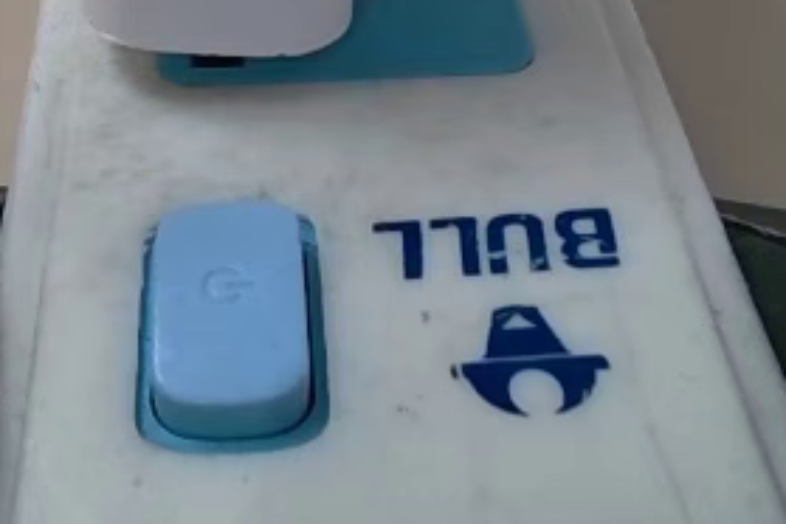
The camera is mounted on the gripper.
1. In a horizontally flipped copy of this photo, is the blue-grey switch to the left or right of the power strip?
right
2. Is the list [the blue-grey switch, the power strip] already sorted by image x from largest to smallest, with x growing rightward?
no
